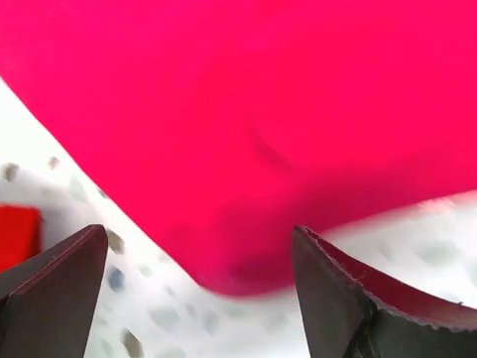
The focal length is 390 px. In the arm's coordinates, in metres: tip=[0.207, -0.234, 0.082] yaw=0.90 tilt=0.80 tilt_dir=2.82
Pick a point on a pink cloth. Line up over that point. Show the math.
Pink cloth: at (248, 83)
Where the gripper would land: (242, 205)
Gap right in the picture: about 0.002 m
Gap up in the picture: about 0.064 m
Picture right, in the arm's axes = (cos(yaw), sin(yaw)) = (cos(0.90), sin(0.90)) = (0.622, 0.783)
Picture up, in the arm's axes = (-sin(yaw), cos(yaw)) = (-0.783, 0.622)
Move = gap right * picture right + gap up * picture up = 0.002 * (0.622, 0.783) + 0.064 * (-0.783, 0.622) = (-0.049, 0.041) m
Target = tip + move = (0.207, -0.234) + (-0.049, 0.041) = (0.158, -0.193) m
Distance to move = sqrt((-0.049)^2 + 0.041^2) = 0.064 m
Lined up before the move (within 0.02 m)? 0.064 >= 0.02, so no
